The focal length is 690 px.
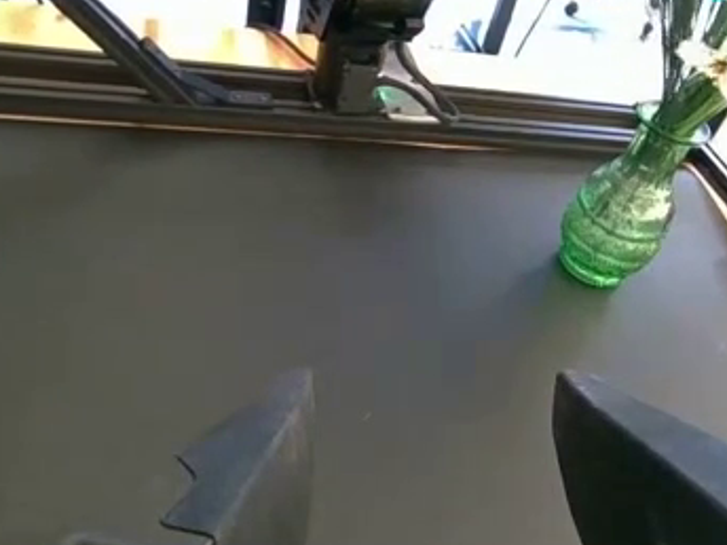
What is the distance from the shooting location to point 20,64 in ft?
1.842

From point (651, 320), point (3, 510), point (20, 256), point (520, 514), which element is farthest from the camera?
point (651, 320)

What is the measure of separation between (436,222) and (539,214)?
0.100m

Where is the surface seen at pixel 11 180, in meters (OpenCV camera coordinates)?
(-0.245, -0.064, 0.485)

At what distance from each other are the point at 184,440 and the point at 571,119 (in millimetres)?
512

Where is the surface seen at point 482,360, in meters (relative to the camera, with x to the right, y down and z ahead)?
(0.078, 0.057, 0.447)

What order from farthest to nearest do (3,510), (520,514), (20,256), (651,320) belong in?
(651,320) → (20,256) → (520,514) → (3,510)

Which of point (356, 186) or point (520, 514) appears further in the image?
point (356, 186)

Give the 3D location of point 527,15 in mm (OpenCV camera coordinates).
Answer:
(760, -1190, 3165)

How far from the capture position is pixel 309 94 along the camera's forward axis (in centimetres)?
60.4

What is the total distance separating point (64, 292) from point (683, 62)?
40.4cm

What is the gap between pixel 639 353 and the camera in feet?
1.576

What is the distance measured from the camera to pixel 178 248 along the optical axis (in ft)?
1.538

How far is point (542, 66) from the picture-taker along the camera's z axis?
30.13 inches

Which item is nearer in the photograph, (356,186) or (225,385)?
(225,385)

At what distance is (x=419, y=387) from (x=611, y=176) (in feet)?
0.726

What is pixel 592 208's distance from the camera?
1.679 ft

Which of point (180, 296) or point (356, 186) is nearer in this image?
point (180, 296)

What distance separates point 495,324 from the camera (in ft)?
1.555

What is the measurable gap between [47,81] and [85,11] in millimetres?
95

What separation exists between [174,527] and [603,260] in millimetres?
485

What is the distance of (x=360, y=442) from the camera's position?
385 millimetres

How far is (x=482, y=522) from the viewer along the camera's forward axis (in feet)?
1.191
